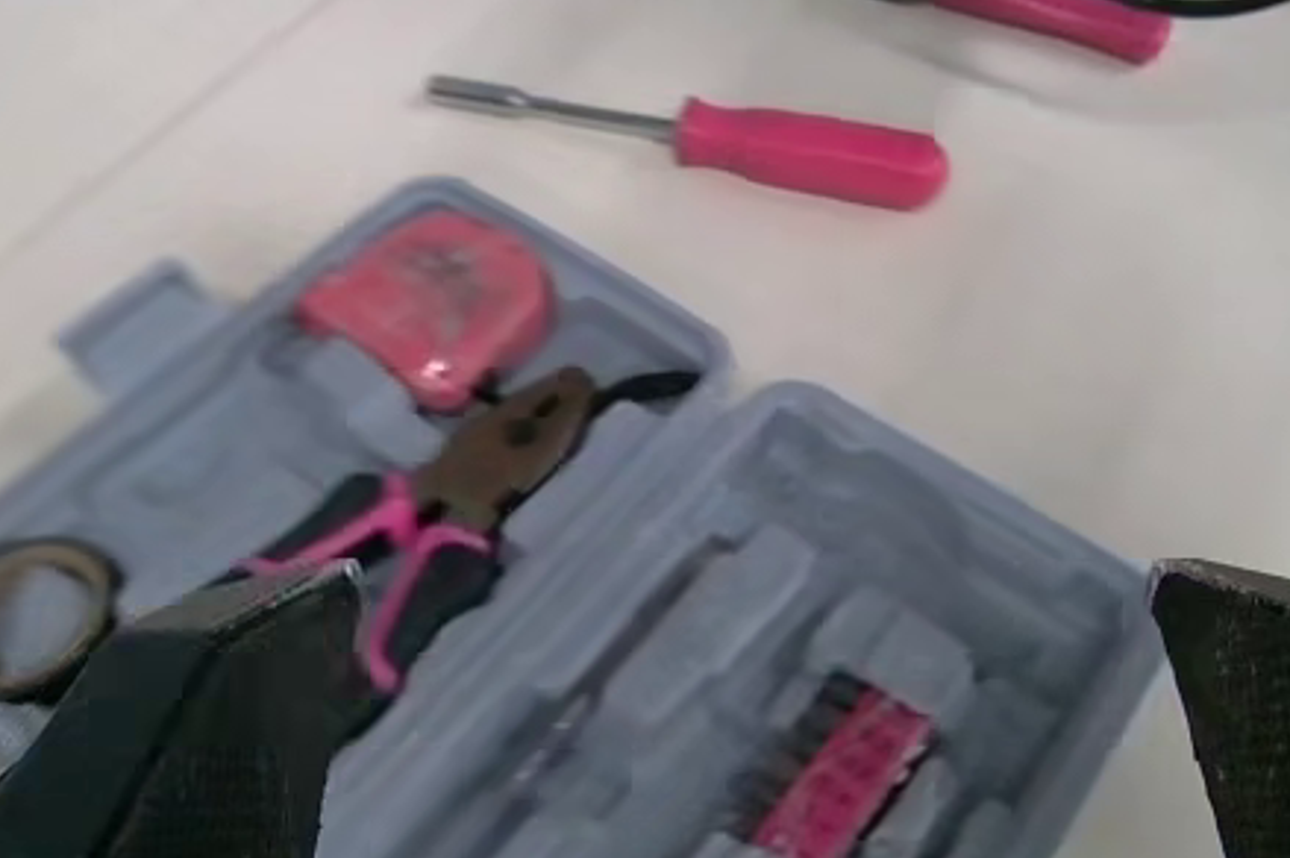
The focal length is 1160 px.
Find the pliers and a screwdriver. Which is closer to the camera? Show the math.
Pliers: pixel (433, 512), depth ≈ 29.1 cm
Screwdriver: pixel (850, 160), depth ≈ 37.0 cm
Compare the depths: 29.1 < 37.0
Closer: pliers
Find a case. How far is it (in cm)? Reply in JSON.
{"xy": [727, 553], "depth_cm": 28.7}
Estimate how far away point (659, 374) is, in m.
0.320
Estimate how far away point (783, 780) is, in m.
0.257
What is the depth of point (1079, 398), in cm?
33.9
